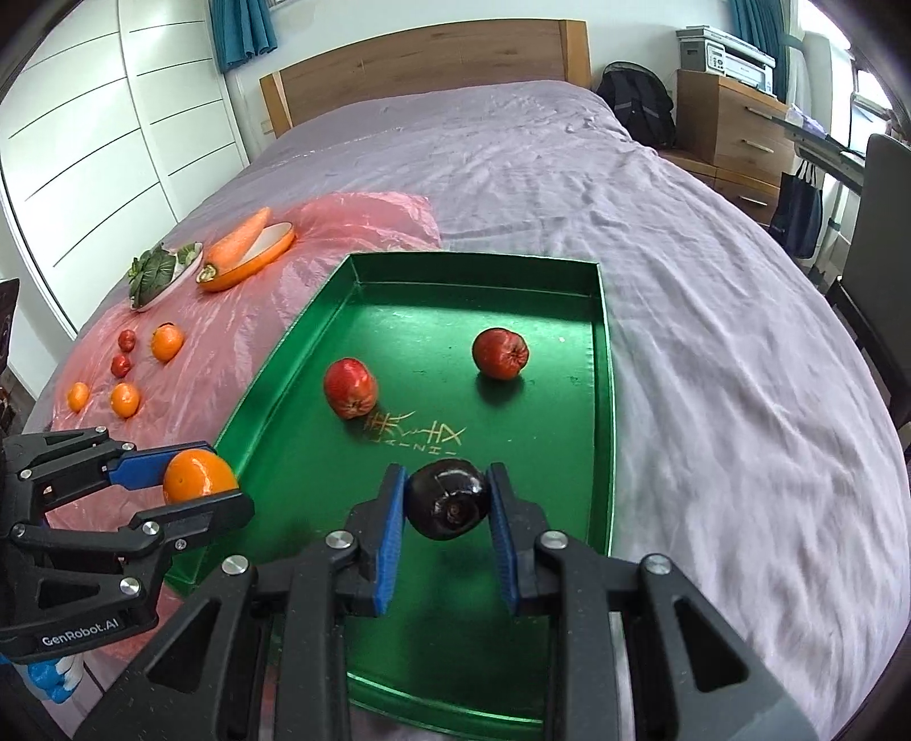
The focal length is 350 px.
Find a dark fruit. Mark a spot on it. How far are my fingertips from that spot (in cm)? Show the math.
Where the fingertips would meet: at (447, 479), depth ≈ 12.9 cm
Dark fruit: at (447, 499), depth ≈ 10.5 cm
Ahead = object depth - fingertip depth = 10.5 - 12.9 = -2.4 cm
Right of the fingertips ≈ 0.0 cm
Down from the fingertips ≈ 0.0 cm
Total distance = sqrt(ahead^2 + right^2 + down^2) = sqrt((-2.4)^2 + 0.0^2 + 0.0^2) = 2.4 cm
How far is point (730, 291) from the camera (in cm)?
23.4
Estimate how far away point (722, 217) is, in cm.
33.1
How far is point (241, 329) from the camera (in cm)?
28.2
